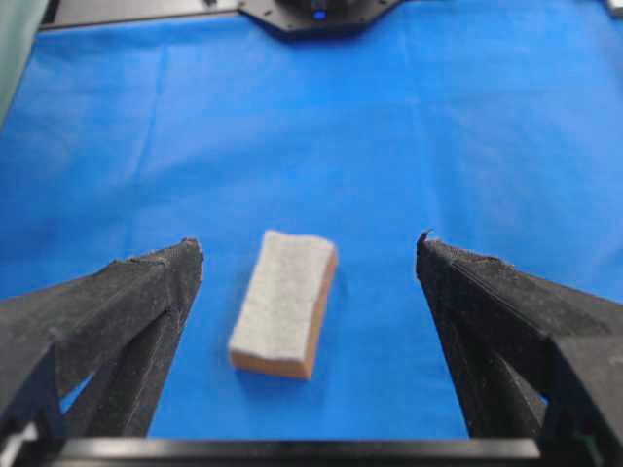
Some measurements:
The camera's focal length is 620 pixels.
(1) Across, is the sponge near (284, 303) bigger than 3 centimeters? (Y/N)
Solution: Y.
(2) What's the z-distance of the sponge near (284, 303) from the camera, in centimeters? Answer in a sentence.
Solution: The distance between the lens and the sponge near (284, 303) is 44.9 centimeters.
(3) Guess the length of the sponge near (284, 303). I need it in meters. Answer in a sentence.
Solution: Judging from the image, the sponge near (284, 303) is about 0.109 meters long.
